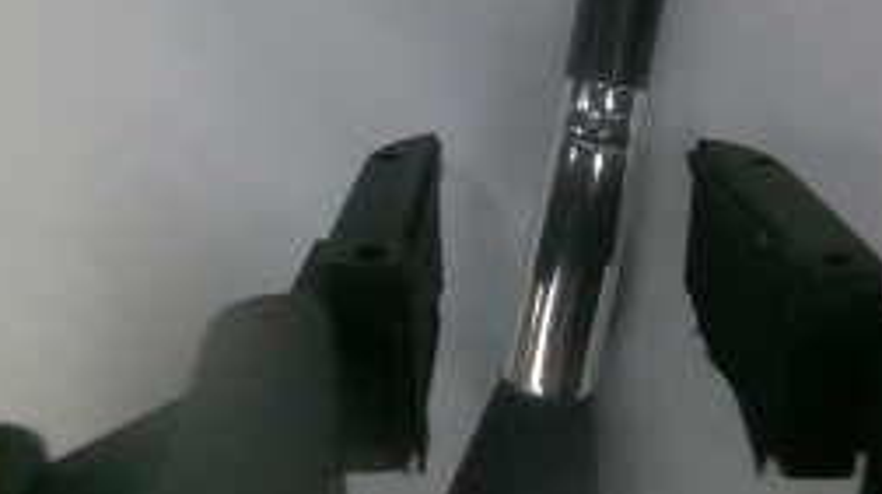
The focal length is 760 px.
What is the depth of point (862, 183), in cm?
11.1
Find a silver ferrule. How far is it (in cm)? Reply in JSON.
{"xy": [586, 201], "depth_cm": 9.6}
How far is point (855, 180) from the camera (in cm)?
11.1
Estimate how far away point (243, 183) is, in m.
0.130
